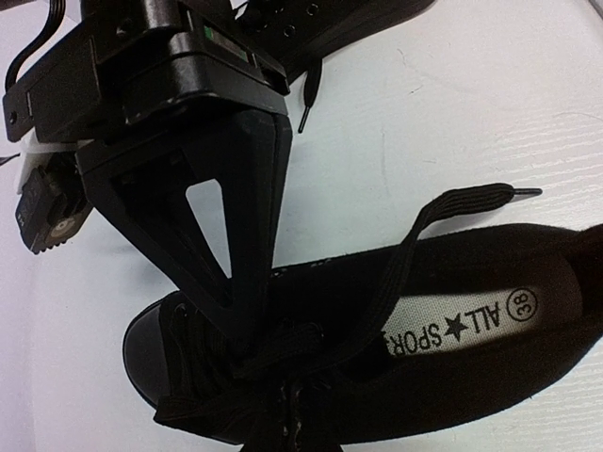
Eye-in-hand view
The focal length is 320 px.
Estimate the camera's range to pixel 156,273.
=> 0.235 meters
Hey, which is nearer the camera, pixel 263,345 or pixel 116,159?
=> pixel 116,159
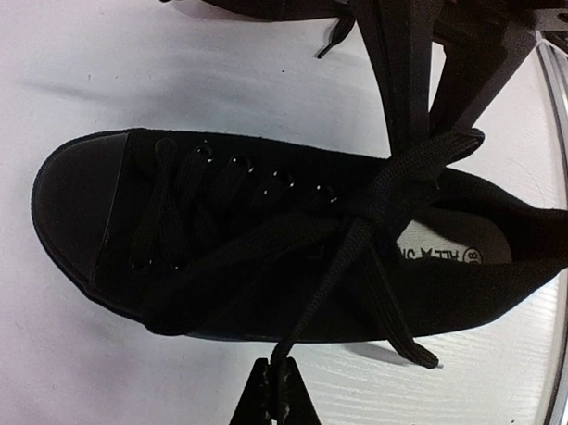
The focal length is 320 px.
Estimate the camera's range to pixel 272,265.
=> 0.104 meters
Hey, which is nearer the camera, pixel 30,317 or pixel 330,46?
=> pixel 30,317
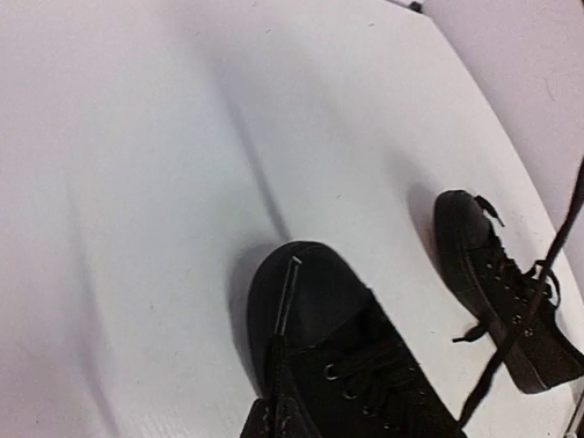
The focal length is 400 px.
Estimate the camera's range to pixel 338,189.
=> 0.315 meters
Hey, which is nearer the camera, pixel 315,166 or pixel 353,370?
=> pixel 353,370
